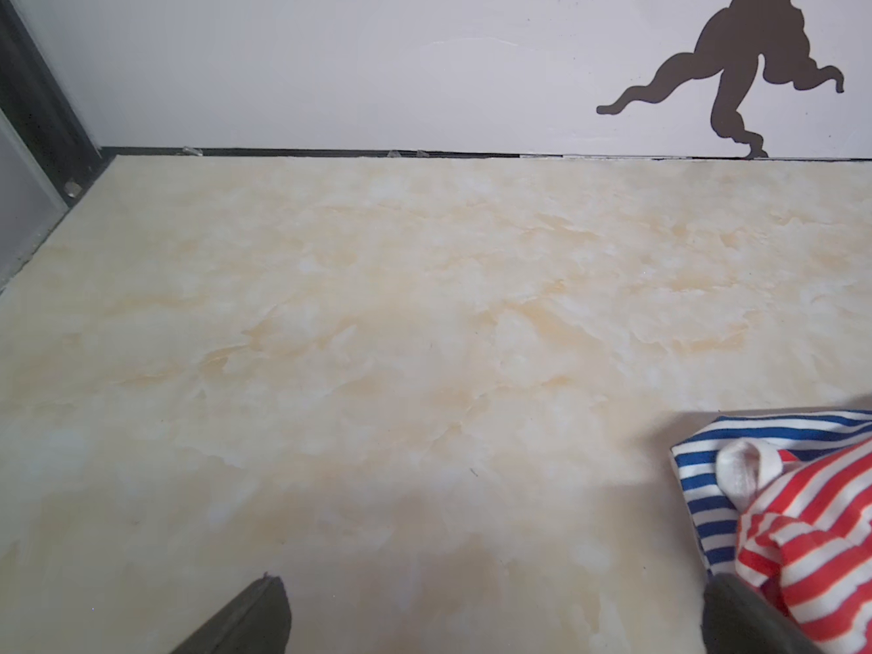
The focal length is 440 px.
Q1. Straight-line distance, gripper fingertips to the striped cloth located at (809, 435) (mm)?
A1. 204 mm

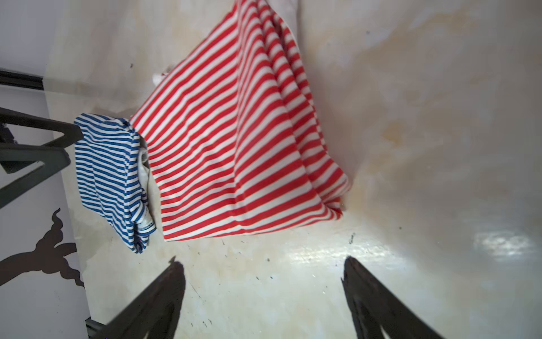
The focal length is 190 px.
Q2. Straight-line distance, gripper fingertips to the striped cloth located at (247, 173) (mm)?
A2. 60 mm

